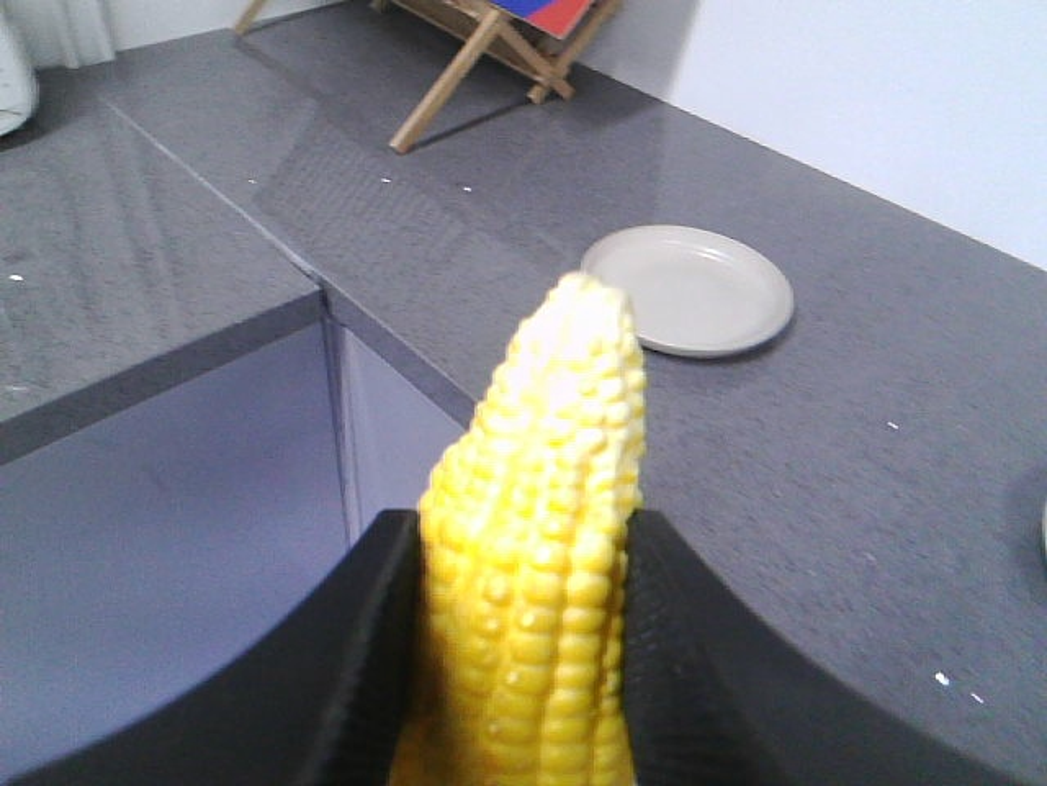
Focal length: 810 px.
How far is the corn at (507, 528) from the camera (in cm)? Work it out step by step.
True size: about 2.8 cm
Opposite edges: (419, 526), (627, 533)
Size in pixels = sqrt((627 - 419)^2 + (533 - 526)^2) = 208 px
Distance = focal length * true size / size in pixels = 810 * 2.8 / 208 = 10.9 cm
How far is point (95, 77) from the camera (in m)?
1.096
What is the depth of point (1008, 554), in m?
0.588
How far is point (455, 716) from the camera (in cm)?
10.3
